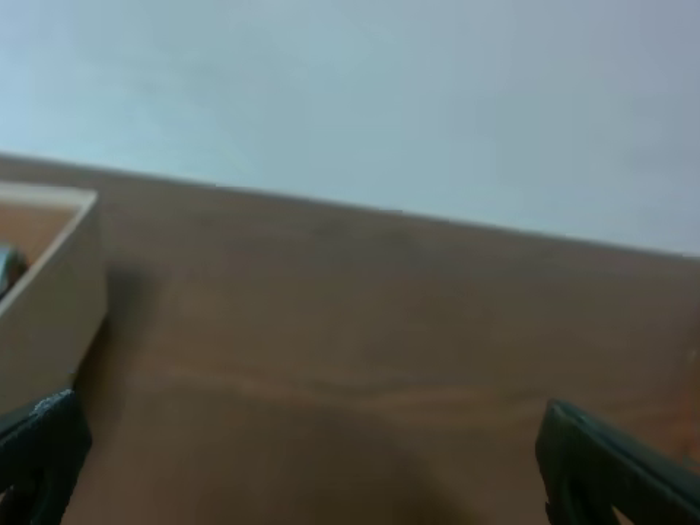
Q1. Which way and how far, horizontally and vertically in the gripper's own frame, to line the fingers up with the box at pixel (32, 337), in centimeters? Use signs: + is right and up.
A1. -14.3, -6.7

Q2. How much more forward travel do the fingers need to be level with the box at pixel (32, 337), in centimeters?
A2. 13.3

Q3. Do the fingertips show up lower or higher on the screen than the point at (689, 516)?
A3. higher

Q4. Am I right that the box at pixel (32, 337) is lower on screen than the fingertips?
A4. no

